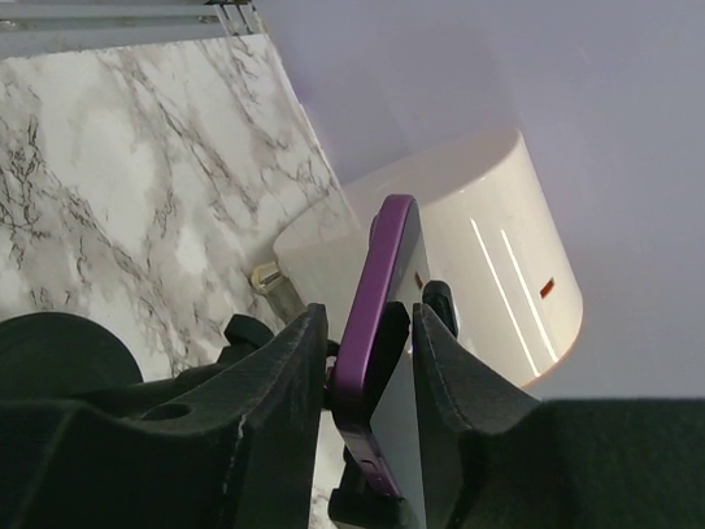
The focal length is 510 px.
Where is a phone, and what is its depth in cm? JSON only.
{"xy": [371, 386], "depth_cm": 11.6}
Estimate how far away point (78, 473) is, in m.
0.04
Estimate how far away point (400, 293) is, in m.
0.14
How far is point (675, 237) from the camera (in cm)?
55.7
